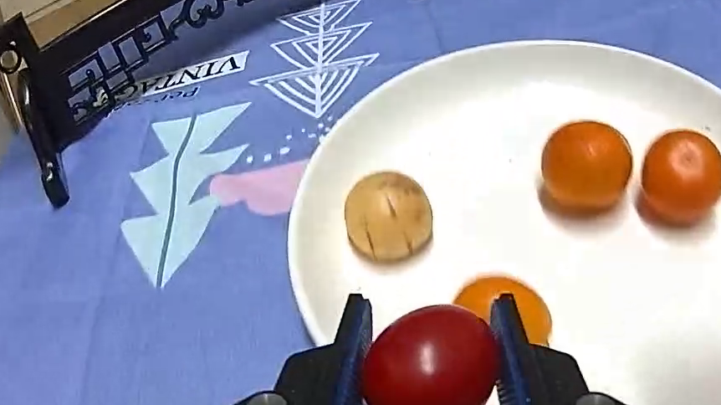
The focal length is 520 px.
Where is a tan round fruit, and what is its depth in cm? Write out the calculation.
Pixel: (386, 217)
Edge pixels: (380, 171), (396, 266)
Apparent size = √((396 - 380)² + (266 - 171)²) = 96 px
Real size ≈ 4.4 cm
Depth = focal length × real size / apparent size = 520 × 4.4 / 96 = 23.8 cm
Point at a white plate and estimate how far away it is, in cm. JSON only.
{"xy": [646, 84], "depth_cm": 29.0}
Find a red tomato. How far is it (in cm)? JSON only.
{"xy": [432, 371], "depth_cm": 9.3}
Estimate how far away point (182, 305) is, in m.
0.248
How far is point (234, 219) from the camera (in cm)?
28.5
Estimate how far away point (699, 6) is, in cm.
38.8
